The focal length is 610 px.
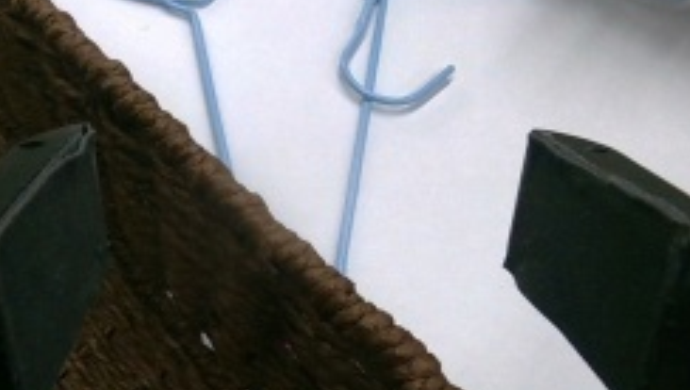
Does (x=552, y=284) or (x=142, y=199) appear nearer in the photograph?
(x=552, y=284)

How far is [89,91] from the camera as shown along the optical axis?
0.498ft

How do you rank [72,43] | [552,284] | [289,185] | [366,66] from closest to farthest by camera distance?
[552,284] < [72,43] < [289,185] < [366,66]

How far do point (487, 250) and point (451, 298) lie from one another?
33 millimetres

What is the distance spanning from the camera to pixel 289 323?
145 mm

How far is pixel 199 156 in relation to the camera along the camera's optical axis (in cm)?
13.6

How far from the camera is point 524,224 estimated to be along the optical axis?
0.373 ft

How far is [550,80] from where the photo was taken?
1.177 feet

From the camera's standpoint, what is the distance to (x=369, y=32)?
0.350 m

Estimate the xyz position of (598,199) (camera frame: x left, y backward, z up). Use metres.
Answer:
(-0.037, -0.095, -0.001)

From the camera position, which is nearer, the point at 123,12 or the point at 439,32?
the point at 123,12

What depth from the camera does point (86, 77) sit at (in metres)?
0.147

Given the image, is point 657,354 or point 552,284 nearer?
point 657,354

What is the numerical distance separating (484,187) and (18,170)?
0.820 ft

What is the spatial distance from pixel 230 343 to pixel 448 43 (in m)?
0.233

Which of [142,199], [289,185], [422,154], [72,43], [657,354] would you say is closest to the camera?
[657,354]

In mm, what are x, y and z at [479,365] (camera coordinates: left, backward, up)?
(-54, -255, -70)

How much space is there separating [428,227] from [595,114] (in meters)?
0.130

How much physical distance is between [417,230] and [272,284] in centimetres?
15.3

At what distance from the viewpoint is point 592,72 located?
1.214ft

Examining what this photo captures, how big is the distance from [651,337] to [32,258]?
0.274 feet

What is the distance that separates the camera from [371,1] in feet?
1.181

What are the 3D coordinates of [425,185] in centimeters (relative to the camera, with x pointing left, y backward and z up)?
(-3.7, -30.0, 0.4)
